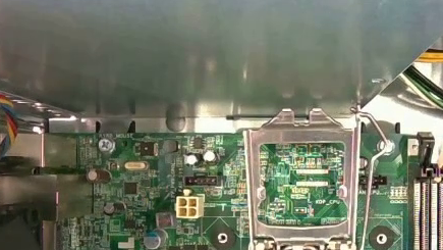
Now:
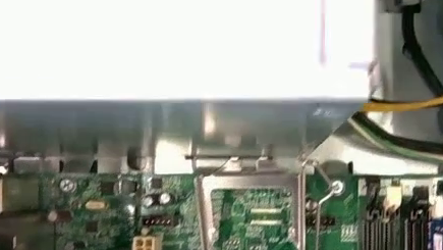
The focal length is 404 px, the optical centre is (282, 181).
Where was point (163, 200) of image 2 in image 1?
[207, 158]
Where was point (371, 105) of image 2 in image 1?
[428, 55]
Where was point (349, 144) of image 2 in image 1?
[398, 103]
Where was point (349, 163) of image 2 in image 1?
[396, 124]
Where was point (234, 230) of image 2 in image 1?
[279, 191]
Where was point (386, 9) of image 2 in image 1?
out of view
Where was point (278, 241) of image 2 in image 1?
[325, 203]
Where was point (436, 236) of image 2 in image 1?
out of view
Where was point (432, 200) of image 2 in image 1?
out of view
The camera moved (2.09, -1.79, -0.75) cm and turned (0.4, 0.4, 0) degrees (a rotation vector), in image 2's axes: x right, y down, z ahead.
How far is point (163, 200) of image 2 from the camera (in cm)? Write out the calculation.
Match in image 1: (207, 158)
Lens distortion: small
With the camera's turn undone = (207, 158) rotated by (-0.4, -0.4, 0) degrees = (204, 161)
Shift in x = 204 − 163 = 41 px
Pixels from centre = 204 − 282 = -78 px
Depth = (focal length × move right − pixels from centre × move ahead) / shift = (404 × 2.09 − (-78) × (-0.75)) / 41 = (844.36 − 58.5) / 41 = 785.86 / 41 = 19.2 cm
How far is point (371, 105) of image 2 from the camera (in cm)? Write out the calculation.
Match in image 1: (428, 55)
Lens distortion: small
With the camera's turn undone = (428, 55) rotated by (-0.4, -0.4, 0) degrees = (425, 58)
Shift in x = 425 − 371 = 54 px
Pixels from centre = 425 − 282 = 143 px
Depth = (focal length × move right − pixels from centre × move ahead) / shift = (404 × 2.09 − 143 × (-0.75)) / 54 = (844.36 − (-107.25)) / 54 = 951.61 / 54 = 17.6 cm
